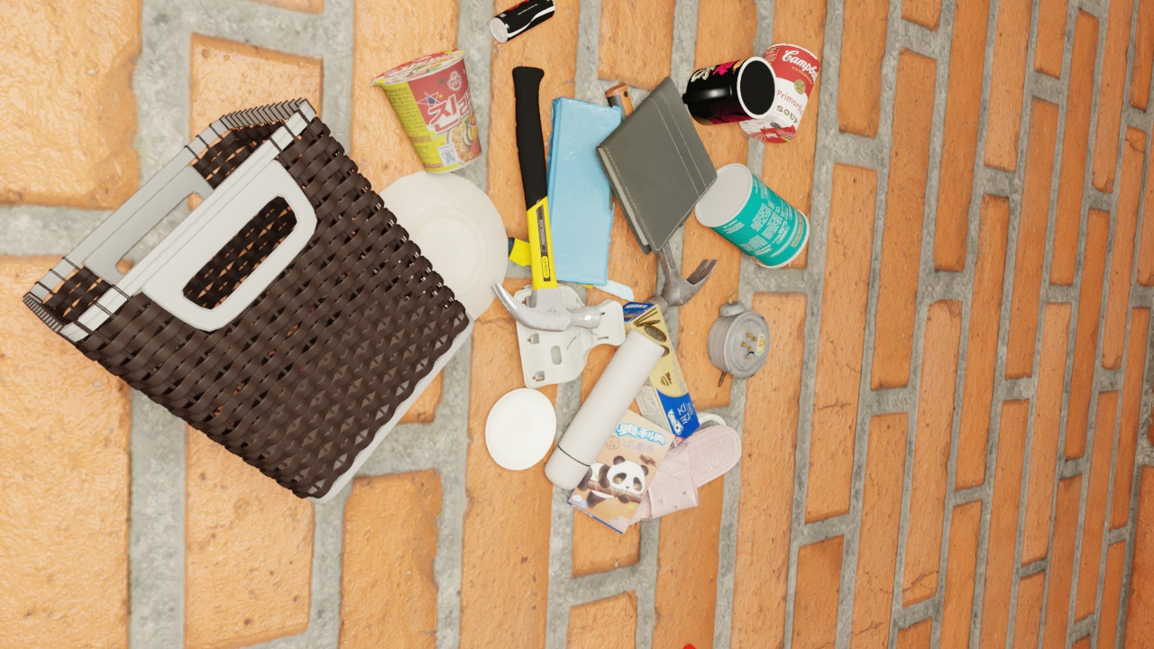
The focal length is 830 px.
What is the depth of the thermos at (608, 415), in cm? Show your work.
Edges: (655, 329), (554, 485)
Real span across the view ≈ 24.1 cm
Span in pixels = √((655 − 554)² + (485 − 329)²) = 186 px
Depth = focal length × real span / span in pixels = 830 × 24.1 / 186 = 107.5 cm
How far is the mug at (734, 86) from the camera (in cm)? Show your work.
Edges: (682, 98), (775, 83)
Real span across the view ≈ 13.2 cm
Span in pixels = √((775 − 682)² + (98 − 83)²) = 94 px
Depth = focal length × real span / span in pixels = 830 × 13.2 / 94 = 116.6 cm
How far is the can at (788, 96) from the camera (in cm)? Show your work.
Edges: (798, 45), (764, 141)
Real span across the view ≈ 15.2 cm
Span in pixels = √((798 − 764)² + (141 − 45)²) = 102 px
Depth = focal length × real span / span in pixels = 830 × 15.2 / 102 = 123.7 cm
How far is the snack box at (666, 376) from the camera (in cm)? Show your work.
Edges: (631, 301), (678, 443)
Real span across the view ≈ 20.9 cm
Span in pixels = √((678 − 631)² + (443 − 301)²) = 150 px
Depth = focal length × real span / span in pixels = 830 × 20.9 / 150 = 115.6 cm
